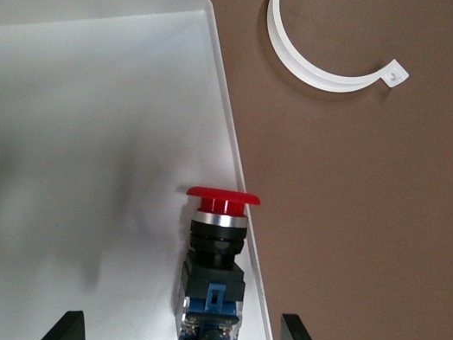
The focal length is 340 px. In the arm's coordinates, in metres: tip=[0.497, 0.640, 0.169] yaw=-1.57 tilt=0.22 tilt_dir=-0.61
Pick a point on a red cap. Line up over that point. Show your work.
Red cap: pixel (218, 201)
Going straight down, the gripper lands at: (185, 322)
Gap right in the image: about 0.016 m
Gap up in the image: about 0.059 m
Image right, in the arm's axes = (cos(yaw), sin(yaw)) = (cos(-1.57), sin(-1.57)) = (0.001, -1.000)
Image up, in the arm's axes = (-sin(yaw), cos(yaw)) = (1.000, 0.001)
Move = gap right * image right + gap up * image up = 0.016 * (0.001, -1.000) + 0.059 * (1.000, 0.001) = (0.059, -0.016) m
Goal = tip + move = (0.497, 0.640) + (0.059, -0.016) = (0.556, 0.624) m
Length of the move = sqrt(0.059^2 + (-0.016)^2) = 0.061 m
Lined up before moving (within 0.02 m)? 0.061 >= 0.02, so no
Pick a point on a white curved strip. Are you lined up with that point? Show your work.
White curved strip: pixel (392, 73)
Going straight down, the gripper lands at: (185, 322)
Gap right in the image: about 0.241 m
Gap up in the image: about 0.208 m
Image right, in the arm's axes = (cos(yaw), sin(yaw)) = (cos(-1.57), sin(-1.57)) = (0.001, -1.000)
Image up, in the arm's axes = (-sin(yaw), cos(yaw)) = (1.000, 0.001)
Move = gap right * image right + gap up * image up = 0.241 * (0.001, -1.000) + 0.208 * (1.000, 0.001) = (0.208, -0.241) m
Goal = tip + move = (0.497, 0.640) + (0.208, -0.241) = (0.705, 0.399) m
Length of the move = sqrt(0.208^2 + (-0.241)^2) = 0.318 m
Lined up (within 0.02 m)? 0.318 >= 0.02, so no
